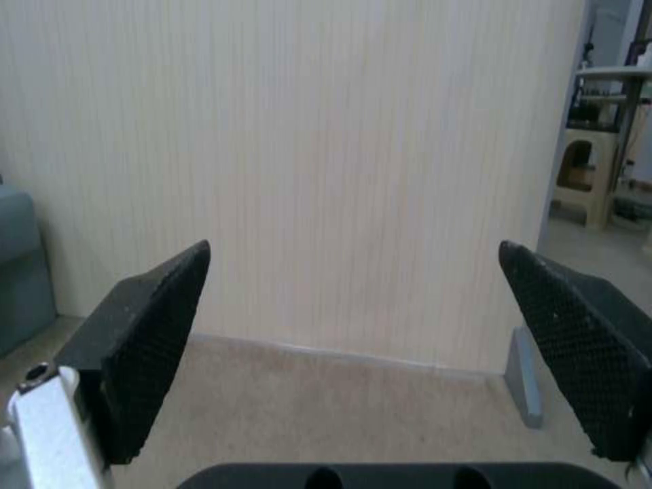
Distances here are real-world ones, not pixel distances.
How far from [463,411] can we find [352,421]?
0.893 feet

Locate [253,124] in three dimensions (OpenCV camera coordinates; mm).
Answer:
(-166, -204, 740)

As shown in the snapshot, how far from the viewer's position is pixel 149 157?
79.3 centimetres

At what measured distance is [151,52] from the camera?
0.718 m

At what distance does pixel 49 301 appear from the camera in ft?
3.087

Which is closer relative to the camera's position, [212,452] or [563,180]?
[212,452]

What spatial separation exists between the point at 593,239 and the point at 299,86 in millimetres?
2155

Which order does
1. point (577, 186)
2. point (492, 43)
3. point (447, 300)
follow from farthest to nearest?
point (577, 186) > point (447, 300) > point (492, 43)

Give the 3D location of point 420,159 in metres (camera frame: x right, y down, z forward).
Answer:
(0.205, -0.140, 0.721)

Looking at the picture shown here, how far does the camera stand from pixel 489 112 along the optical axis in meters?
0.675

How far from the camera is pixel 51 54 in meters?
0.744

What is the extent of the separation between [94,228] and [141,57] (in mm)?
379

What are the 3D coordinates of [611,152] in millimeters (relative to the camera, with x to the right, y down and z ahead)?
(1757, -430, 2007)

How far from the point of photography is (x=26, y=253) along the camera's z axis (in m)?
0.844

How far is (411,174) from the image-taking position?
0.733 m

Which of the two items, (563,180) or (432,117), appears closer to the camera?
(432,117)

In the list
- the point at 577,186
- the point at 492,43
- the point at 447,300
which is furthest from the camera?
the point at 577,186

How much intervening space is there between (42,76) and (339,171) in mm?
717

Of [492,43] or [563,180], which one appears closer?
[492,43]

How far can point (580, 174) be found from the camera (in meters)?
2.236

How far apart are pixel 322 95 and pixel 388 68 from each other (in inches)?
5.62

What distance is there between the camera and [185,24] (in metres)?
0.693

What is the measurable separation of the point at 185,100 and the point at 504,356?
3.000ft
